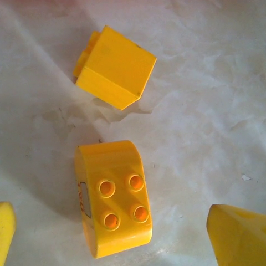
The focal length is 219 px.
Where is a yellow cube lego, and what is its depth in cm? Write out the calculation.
Pixel: (115, 67)
Endpoints: (83, 51), (145, 86)
Apparent size = √((145 − 83)² + (86 − 51)²) = 71 px
Real size ≈ 4.3 cm
Depth = focal length × real size ÷ apparent size = 219 × 4.3 ÷ 71 = 13.3 cm
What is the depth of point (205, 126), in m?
0.183
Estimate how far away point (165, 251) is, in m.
0.157
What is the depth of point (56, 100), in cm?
14.8
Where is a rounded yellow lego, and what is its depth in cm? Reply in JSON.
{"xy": [114, 199], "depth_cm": 10.9}
